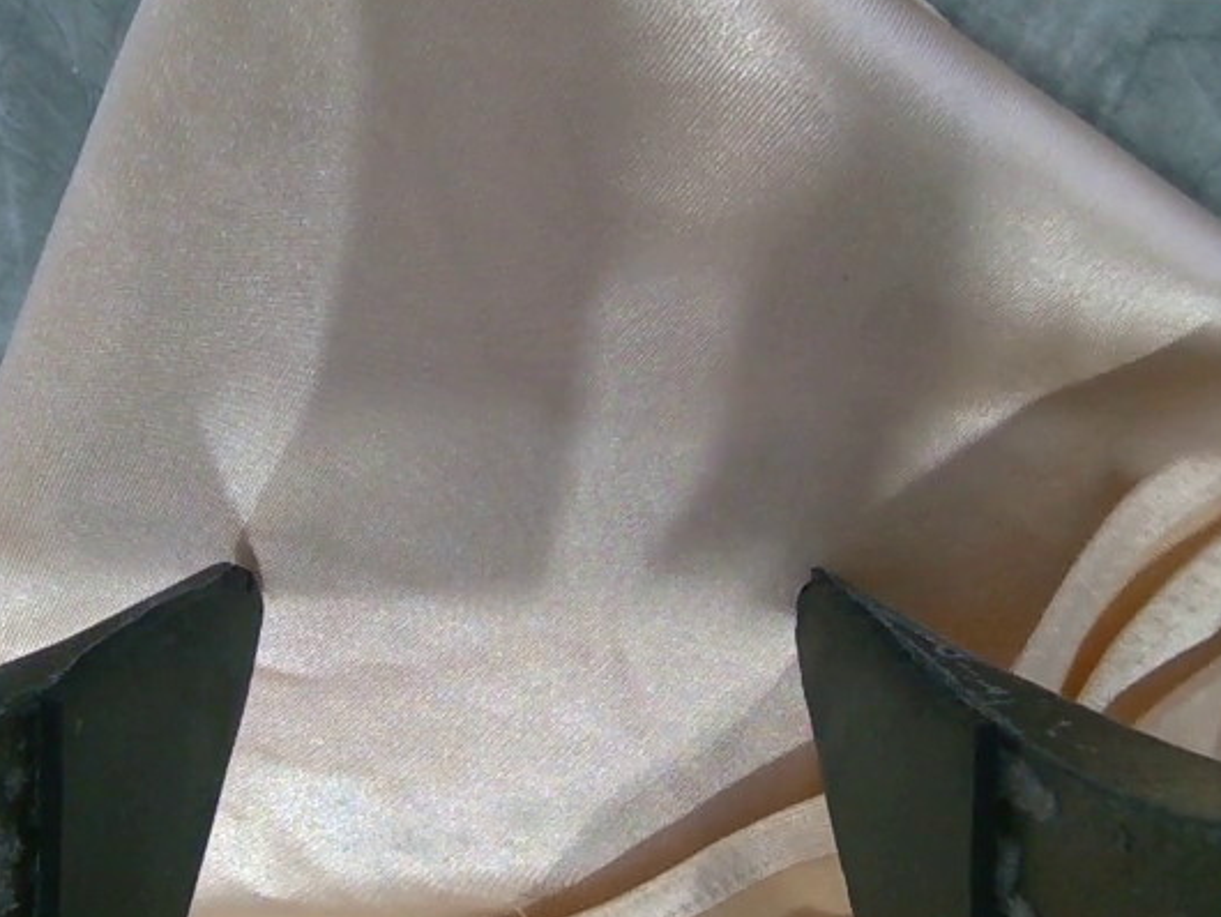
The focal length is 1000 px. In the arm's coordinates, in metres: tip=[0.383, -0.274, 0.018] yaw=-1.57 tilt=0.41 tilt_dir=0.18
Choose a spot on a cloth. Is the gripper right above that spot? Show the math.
Cloth: pixel (602, 293)
Going straight down, the gripper lands at: (522, 582)
Error right in the image ≈ 0.011 m
Error up in the image ≈ 0.046 m
Image right, in the arm's axes = (cos(yaw), sin(yaw)) = (cos(-1.57), sin(-1.57)) = (0.001, -1.000)
Image up, in the arm's axes = (-sin(yaw), cos(yaw)) = (1.000, 0.001)
Move = error right × image right + error up × image up = 0.011 × (0.001, -1.000) + 0.046 × (1.000, 0.001) = (0.046, -0.011) m
Target = tip + move = (0.383, -0.274) + (0.046, -0.011) = (0.429, -0.285) m
Length of the move = √(0.046² + (-0.011)²) = 0.047 m
Lined up (within 0.02 m)? 0.047 ≥ 0.02, so no
